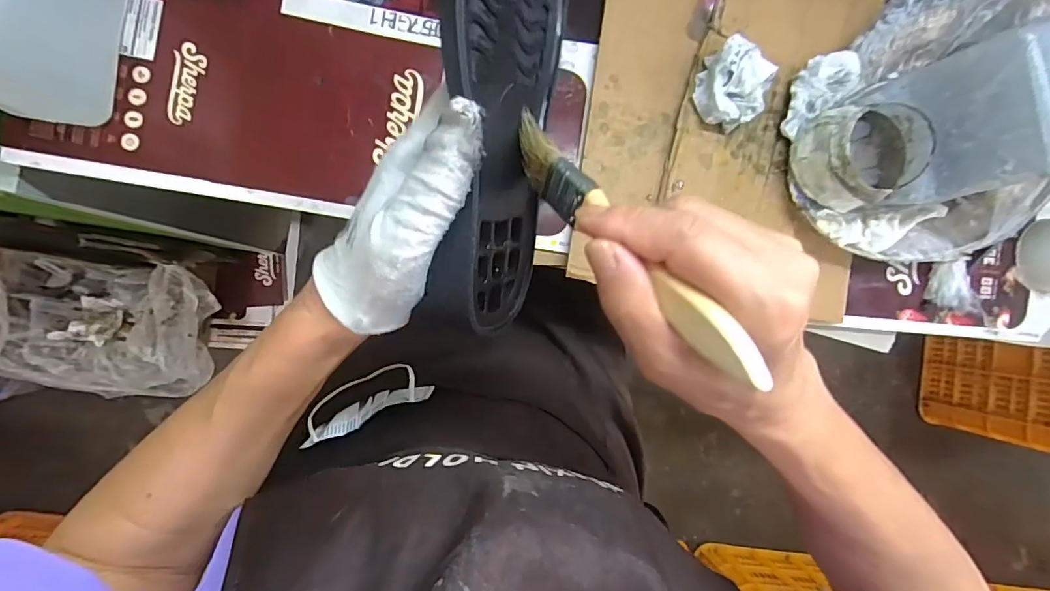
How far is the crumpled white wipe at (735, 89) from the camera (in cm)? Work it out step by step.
Edges: (766, 58), (702, 121)
True size: about 7.0 cm
Size in the image = sqrt((766 - 702)^2 + (121 - 58)^2) = 90 px
Focal length: about 480 px
Depth = focal length * true size / size in the image = 480 * 7.0 / 90 = 37.3 cm
